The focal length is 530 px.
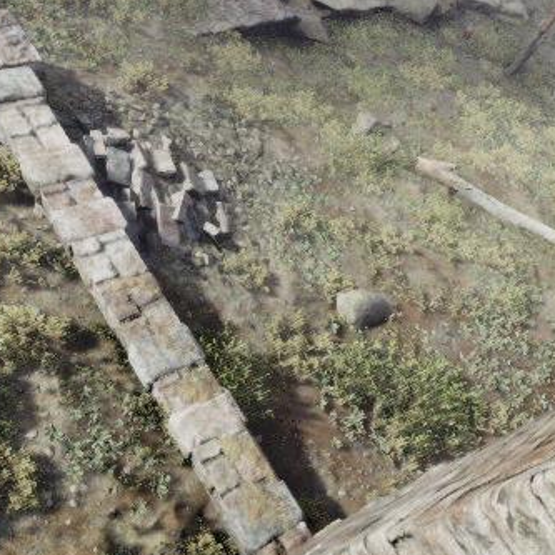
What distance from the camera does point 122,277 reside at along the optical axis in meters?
7.95

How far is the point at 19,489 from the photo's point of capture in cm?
639

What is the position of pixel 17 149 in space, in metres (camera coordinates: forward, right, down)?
(8.68, -3.82, -1.84)

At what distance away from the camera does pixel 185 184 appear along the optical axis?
33.2 ft

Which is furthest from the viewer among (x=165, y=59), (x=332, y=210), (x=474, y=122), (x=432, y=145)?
(x=474, y=122)

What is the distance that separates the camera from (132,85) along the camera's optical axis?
11.5 meters

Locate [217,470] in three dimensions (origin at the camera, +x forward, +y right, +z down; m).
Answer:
(6.78, -0.76, 2.53)

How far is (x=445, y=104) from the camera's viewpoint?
1532 cm

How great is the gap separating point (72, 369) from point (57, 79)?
246 inches

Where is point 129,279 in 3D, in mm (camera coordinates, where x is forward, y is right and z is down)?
(7840, -2057, 75)

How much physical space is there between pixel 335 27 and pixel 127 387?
13.1 meters

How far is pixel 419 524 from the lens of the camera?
103 inches

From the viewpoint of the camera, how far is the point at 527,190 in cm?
1336

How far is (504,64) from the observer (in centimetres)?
1850

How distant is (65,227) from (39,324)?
1.45 metres

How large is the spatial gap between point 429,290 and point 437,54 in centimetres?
985

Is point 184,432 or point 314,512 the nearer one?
point 184,432

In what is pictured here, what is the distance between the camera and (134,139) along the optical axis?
34.5 feet

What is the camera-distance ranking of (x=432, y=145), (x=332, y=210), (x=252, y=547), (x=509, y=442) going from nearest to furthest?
(x=509, y=442) → (x=252, y=547) → (x=332, y=210) → (x=432, y=145)

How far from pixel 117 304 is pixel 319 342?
346cm

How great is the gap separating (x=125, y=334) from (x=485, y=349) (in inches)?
266

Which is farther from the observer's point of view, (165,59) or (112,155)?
(165,59)
